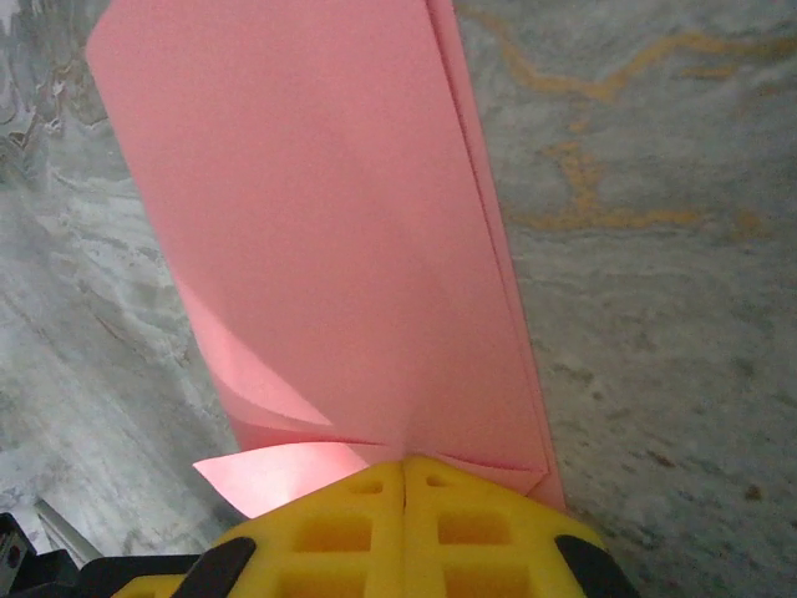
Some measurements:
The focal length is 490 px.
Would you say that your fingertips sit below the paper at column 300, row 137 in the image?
Yes.
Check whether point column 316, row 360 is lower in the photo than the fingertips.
No.
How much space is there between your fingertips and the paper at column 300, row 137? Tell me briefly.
It's 2.6 in.
